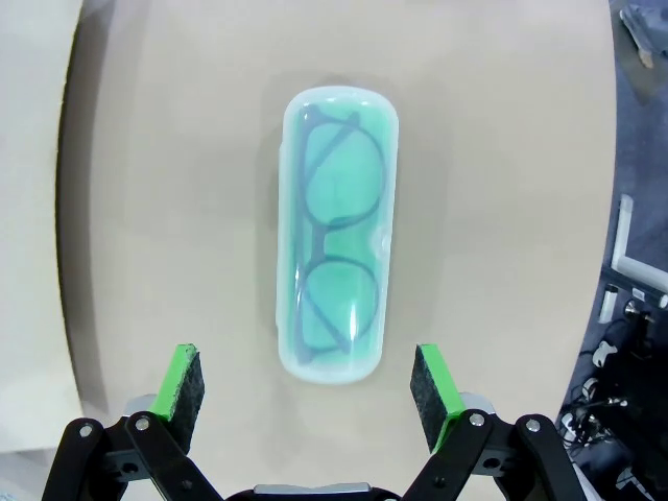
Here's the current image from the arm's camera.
The mint green case seen at (334, 235) has a depth from the camera of 20 cm.
In terms of distance to the camera, between the spot at (160, 70) and the spot at (272, 427) the larger belongs to the spot at (272, 427).
In this photo, of the spot at (352, 80) and the spot at (491, 410), the more distant one is the spot at (352, 80).
Compared with the spot at (110, 144), the spot at (627, 333) is farther from the lens by 97 cm.
